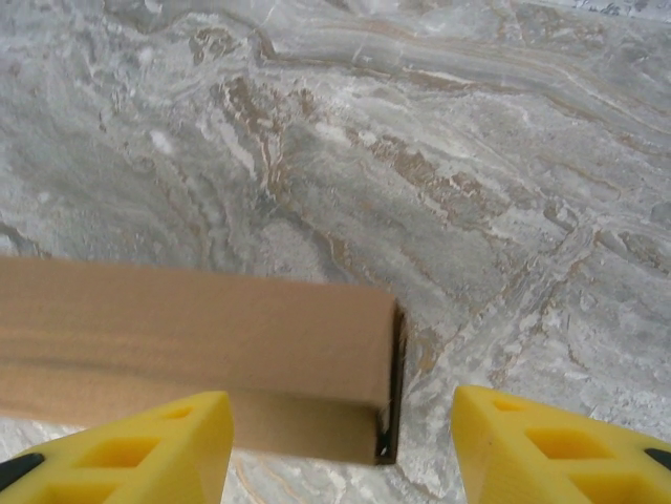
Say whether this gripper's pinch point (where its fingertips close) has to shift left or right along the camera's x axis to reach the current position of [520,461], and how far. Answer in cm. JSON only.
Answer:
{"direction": "right", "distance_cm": 2.7}

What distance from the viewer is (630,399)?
0.27 m

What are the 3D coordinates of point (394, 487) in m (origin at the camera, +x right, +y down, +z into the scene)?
(0.037, 0.151, 0.261)

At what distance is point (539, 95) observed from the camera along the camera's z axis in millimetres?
353

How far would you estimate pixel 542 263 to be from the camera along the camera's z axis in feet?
0.99

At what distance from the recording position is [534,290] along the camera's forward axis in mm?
296

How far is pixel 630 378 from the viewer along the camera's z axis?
0.27 meters

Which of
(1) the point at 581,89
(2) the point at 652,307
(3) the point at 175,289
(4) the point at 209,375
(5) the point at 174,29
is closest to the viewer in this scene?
(4) the point at 209,375

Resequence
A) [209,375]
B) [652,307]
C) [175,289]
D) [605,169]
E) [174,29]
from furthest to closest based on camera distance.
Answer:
[174,29] → [605,169] → [652,307] → [175,289] → [209,375]

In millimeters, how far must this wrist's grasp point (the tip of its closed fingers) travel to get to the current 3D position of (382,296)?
53

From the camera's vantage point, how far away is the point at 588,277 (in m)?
0.29

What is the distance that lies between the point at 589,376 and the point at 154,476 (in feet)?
0.97

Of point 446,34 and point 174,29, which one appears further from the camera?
point 174,29

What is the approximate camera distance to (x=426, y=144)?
0.35 m

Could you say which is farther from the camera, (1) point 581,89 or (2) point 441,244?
(1) point 581,89

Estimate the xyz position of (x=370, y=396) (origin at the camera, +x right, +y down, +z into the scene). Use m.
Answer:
(0.009, 0.040, 0.114)

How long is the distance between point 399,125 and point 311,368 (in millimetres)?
282

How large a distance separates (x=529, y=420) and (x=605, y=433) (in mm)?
11

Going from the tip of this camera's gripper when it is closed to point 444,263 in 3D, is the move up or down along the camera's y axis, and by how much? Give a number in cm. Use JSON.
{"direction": "up", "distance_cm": 2.7}

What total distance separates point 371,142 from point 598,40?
229 mm

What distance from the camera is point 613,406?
0.869ft

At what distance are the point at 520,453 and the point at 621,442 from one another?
17 mm

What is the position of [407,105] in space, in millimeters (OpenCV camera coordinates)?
(62, -130, 362)

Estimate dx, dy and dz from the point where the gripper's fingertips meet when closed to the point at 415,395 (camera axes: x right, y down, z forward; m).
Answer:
(0.053, 0.062, 0.185)

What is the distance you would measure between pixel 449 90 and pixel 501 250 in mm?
154

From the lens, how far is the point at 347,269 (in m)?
0.32

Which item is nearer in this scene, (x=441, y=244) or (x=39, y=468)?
(x=39, y=468)
